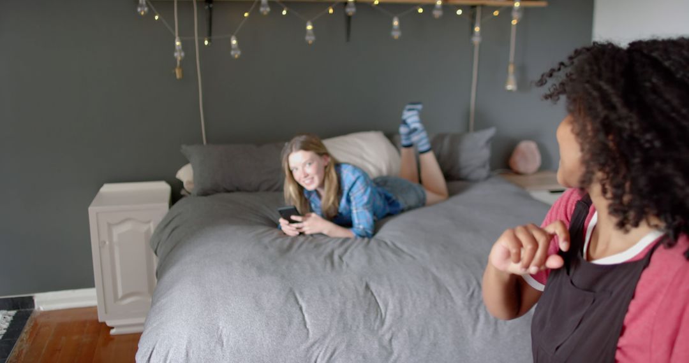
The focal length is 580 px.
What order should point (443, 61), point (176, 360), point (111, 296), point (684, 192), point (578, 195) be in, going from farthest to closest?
1. point (443, 61)
2. point (111, 296)
3. point (176, 360)
4. point (578, 195)
5. point (684, 192)

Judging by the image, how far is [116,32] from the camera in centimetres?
277

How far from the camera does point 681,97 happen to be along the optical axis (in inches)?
26.1

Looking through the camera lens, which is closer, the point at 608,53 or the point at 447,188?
the point at 608,53

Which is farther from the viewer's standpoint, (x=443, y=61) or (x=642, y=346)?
(x=443, y=61)

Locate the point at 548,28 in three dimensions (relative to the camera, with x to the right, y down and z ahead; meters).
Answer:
(1.18, -0.88, 3.36)

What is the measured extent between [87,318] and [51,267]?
35 centimetres

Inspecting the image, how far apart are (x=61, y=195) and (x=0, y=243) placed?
1.21 ft

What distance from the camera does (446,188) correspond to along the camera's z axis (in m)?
2.76

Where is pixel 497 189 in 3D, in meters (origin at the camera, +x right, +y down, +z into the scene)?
(0.73, 0.04, 2.77)

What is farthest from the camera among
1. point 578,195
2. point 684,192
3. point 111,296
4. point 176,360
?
point 111,296

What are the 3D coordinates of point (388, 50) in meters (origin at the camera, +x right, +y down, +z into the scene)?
(0.23, -0.70, 3.12)

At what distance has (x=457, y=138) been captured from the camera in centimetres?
302

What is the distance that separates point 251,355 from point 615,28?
2765 mm

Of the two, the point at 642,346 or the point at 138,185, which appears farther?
the point at 138,185

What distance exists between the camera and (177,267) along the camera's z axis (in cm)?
190

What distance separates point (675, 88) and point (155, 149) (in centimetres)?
262

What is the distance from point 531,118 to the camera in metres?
3.41

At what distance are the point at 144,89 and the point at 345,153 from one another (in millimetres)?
1034

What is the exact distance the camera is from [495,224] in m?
2.25

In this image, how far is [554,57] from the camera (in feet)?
11.1

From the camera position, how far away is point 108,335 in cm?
264

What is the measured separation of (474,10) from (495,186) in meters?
1.03
